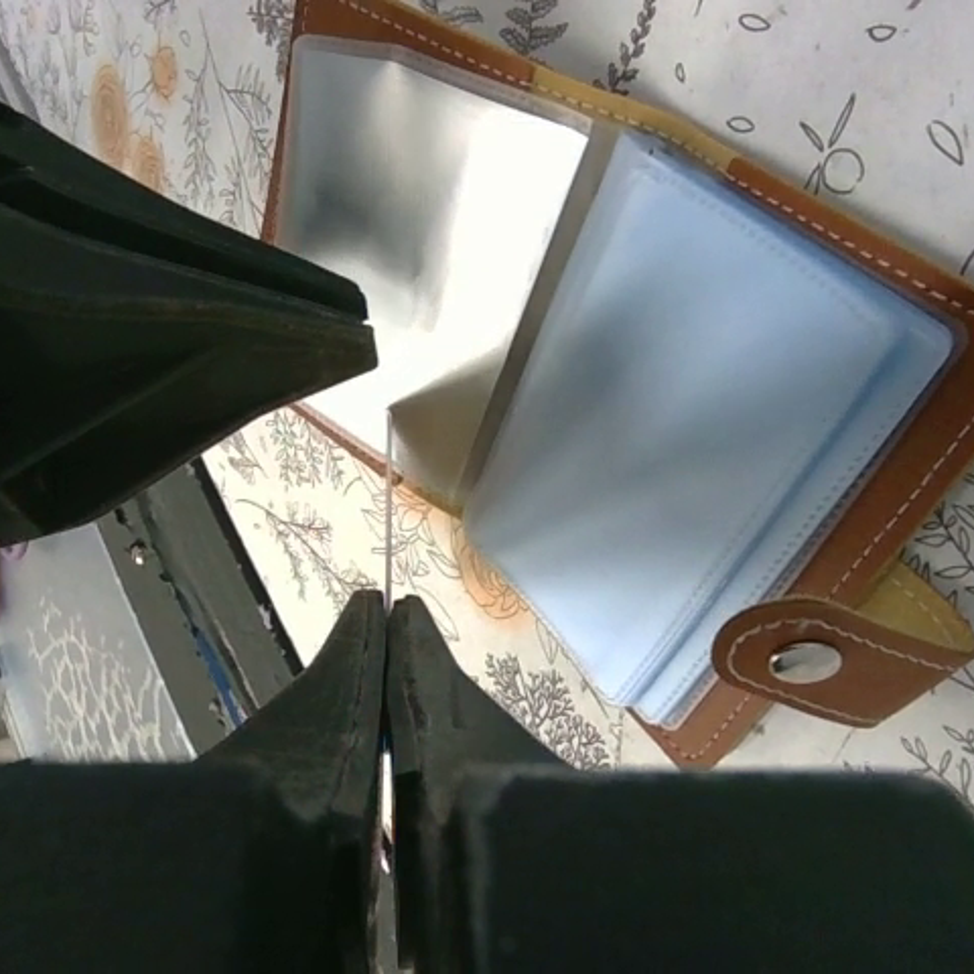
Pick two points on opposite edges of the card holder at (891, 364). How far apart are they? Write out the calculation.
Real size ≈ 9.6 cm
Opposite edges: (499, 566), (739, 154)
Size in pixels = √((739 - 499)² + (566 - 154)²) = 477 px
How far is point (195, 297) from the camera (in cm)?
15.4
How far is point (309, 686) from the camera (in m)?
0.097
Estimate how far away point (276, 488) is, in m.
0.302
